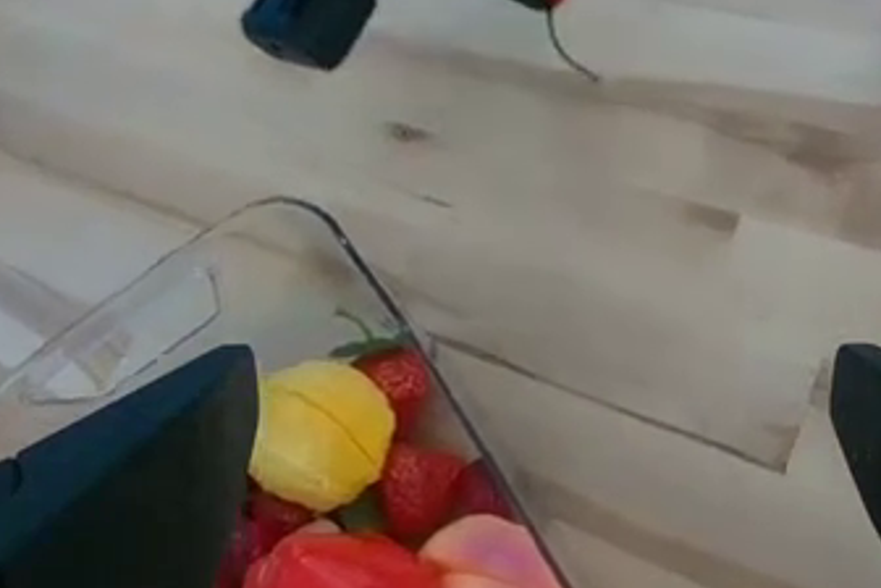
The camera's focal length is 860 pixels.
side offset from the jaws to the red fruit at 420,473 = left 35 mm
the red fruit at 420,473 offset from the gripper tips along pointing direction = 155 mm
